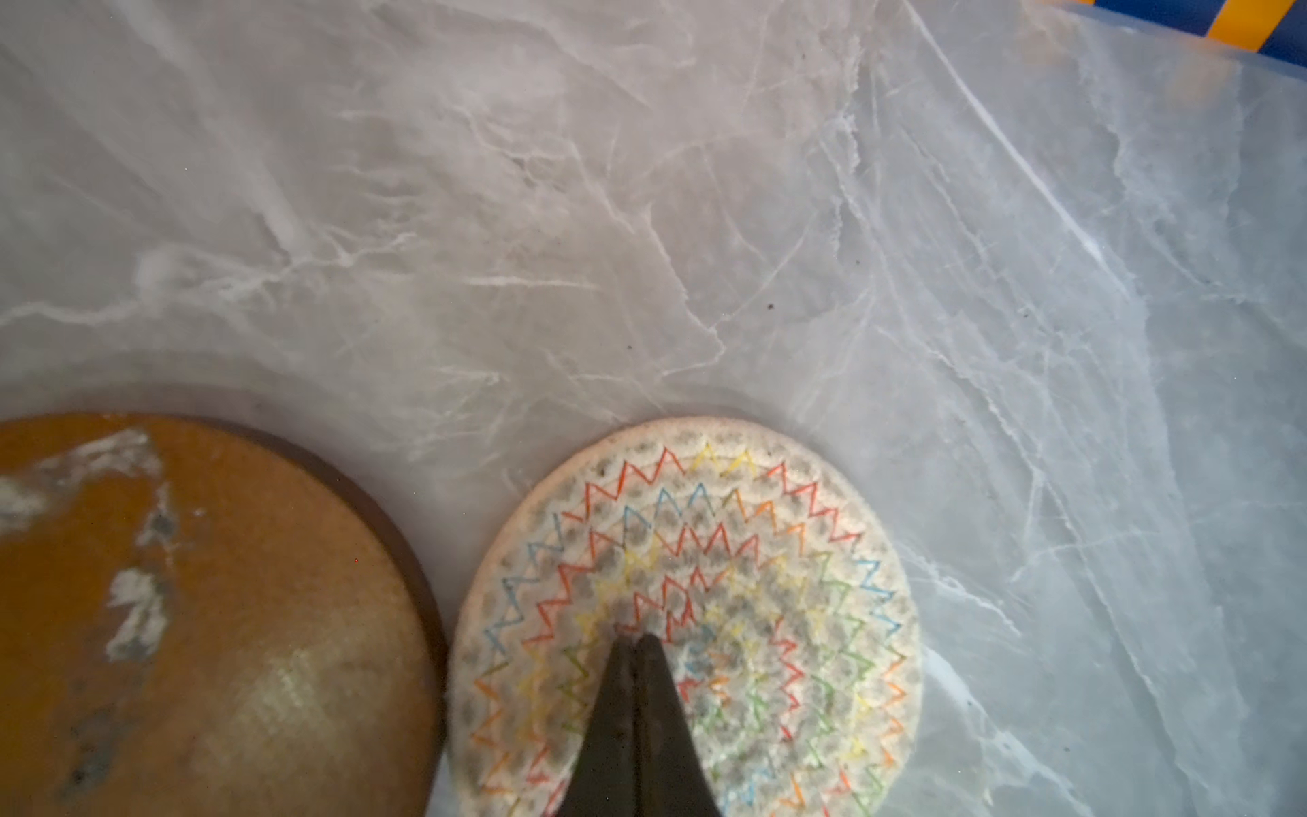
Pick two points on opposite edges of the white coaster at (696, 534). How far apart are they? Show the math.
Physical size: about 10.1 cm
Edges: (460, 617), (916, 617)
Size in pixels = 916 - 460 = 456 px
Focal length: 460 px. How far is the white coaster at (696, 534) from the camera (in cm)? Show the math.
Distance = focal length * physical size / size in pixels = 460 * 10.1 / 456 = 10.2 cm
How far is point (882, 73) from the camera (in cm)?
12.5
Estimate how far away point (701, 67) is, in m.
0.12
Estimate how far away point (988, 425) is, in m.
0.12
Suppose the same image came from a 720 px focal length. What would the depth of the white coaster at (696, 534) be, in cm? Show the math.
Distance = focal length * physical size / size in pixels = 720 * 10.1 / 456 = 15.9 cm
